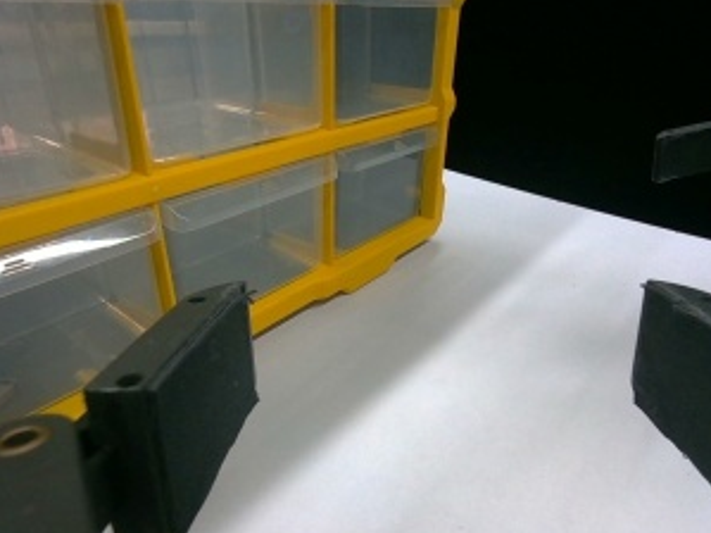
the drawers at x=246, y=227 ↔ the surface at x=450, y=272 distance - 0.18 meters
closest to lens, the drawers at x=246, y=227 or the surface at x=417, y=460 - the surface at x=417, y=460
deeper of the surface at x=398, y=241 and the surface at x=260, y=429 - the surface at x=398, y=241
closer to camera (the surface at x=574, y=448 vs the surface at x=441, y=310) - the surface at x=574, y=448
